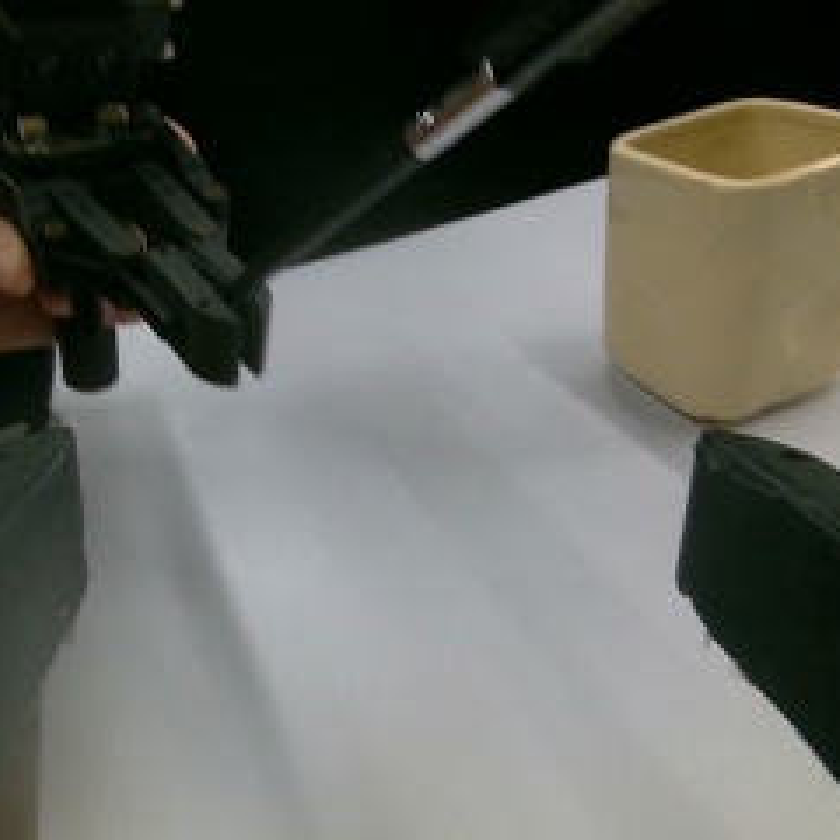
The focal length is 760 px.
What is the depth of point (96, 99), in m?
0.25
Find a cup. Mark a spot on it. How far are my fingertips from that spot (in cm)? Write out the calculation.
Where the fingertips would meet: pixel (376, 477), depth ≈ 11.2 cm
Cup: pixel (747, 204), depth ≈ 26.2 cm
Forward = object depth − fingertip depth = 26.2 − 11.2 = 15.0 cm
Right of the fingertips ≈ 14.1 cm
Down from the fingertips ≈ -8.4 cm
Total distance = √(forward² + right² + down²) = √(15.0² + 14.1² + (-8.4)²) = 22.2 cm
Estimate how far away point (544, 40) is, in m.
0.10
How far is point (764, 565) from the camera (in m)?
0.08
